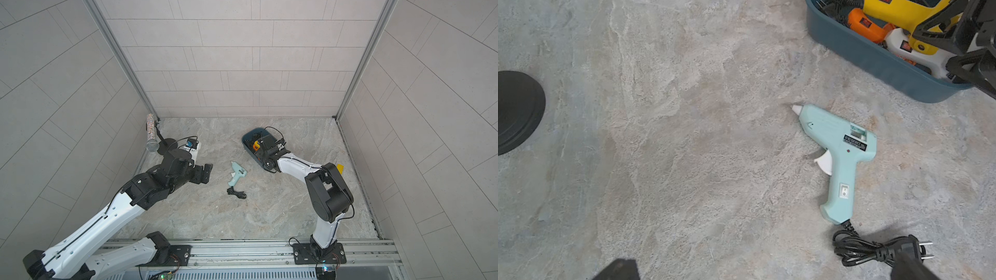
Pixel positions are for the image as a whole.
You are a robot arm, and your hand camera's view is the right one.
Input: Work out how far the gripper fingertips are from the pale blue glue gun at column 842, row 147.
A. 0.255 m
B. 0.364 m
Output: A
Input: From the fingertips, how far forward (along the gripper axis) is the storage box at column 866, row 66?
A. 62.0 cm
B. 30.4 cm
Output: B
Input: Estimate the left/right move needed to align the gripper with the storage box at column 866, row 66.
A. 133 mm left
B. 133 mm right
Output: B
